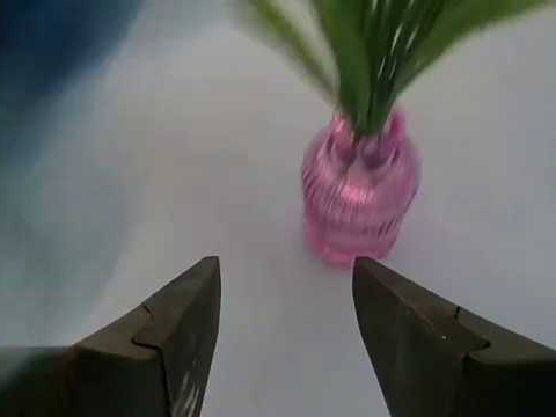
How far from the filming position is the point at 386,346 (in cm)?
8.5

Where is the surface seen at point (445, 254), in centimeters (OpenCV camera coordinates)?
(11.3, 3.1, 26.2)

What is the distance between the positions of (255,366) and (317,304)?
0.059m

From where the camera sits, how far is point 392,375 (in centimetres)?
8.3

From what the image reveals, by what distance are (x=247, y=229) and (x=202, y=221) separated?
3.8 cm

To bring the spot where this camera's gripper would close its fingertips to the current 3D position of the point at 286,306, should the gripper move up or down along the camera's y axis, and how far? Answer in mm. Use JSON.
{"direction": "down", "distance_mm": 48}

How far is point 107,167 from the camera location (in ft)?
1.070

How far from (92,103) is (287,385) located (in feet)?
1.025

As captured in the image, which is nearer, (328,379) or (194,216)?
(328,379)

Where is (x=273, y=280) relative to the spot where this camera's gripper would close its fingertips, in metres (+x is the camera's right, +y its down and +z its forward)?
(-0.006, 0.032, 0.159)

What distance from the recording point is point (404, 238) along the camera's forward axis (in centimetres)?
27.0

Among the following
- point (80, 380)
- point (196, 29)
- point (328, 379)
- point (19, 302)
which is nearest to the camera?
point (80, 380)

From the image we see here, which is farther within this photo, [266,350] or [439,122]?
[439,122]

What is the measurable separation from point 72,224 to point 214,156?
0.440 feet

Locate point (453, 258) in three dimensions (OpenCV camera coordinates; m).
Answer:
(0.117, 0.034, 0.260)

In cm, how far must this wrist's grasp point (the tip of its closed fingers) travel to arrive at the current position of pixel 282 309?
15.9

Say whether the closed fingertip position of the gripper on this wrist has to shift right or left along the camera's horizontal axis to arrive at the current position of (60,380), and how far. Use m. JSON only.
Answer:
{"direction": "left", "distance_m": 0.023}

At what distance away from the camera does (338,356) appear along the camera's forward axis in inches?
9.60

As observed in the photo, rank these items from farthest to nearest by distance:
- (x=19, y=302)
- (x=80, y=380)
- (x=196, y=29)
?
(x=196, y=29) > (x=19, y=302) > (x=80, y=380)

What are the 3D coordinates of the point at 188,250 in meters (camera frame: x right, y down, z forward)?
(-0.069, 0.033, 0.285)

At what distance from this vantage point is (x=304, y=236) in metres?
0.279

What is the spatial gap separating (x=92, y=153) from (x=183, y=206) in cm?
11.2

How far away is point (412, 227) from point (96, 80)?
1.083 feet

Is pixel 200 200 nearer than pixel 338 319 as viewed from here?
No

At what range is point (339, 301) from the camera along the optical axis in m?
0.258

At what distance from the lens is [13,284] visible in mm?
290

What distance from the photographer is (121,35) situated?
0.394 meters
